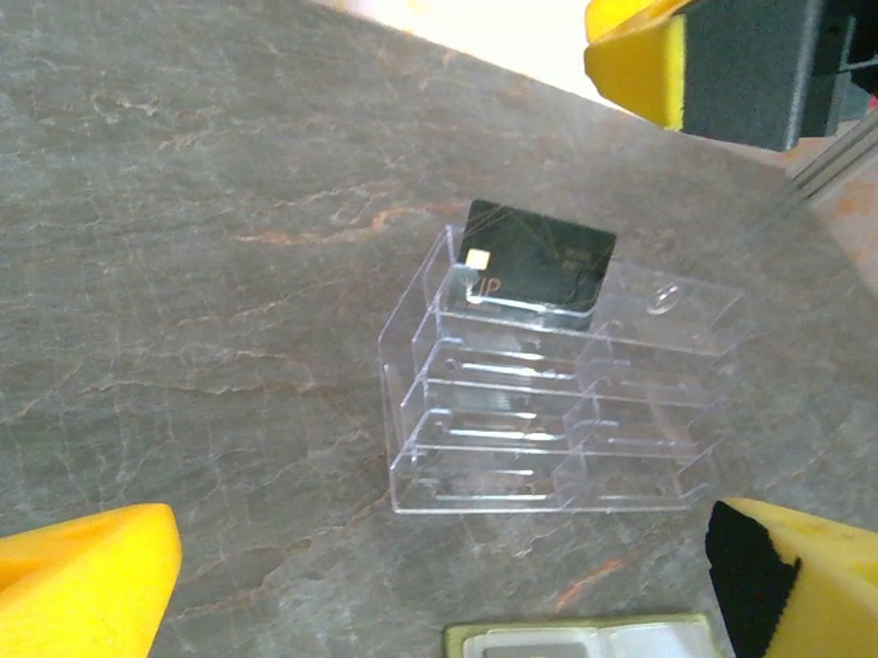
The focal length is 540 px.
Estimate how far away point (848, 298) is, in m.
0.623
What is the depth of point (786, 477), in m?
0.399
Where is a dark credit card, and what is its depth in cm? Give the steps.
Pixel: (535, 259)
Edges: (523, 302), (545, 216)
Size in pixels = √((545 - 523)² + (302 - 216)²) = 89 px
Actual size ≈ 4.3 cm
Depth = focal length · actual size / size in pixels = 540 · 4.3 / 89 = 26.1 cm
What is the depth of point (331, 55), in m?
0.468
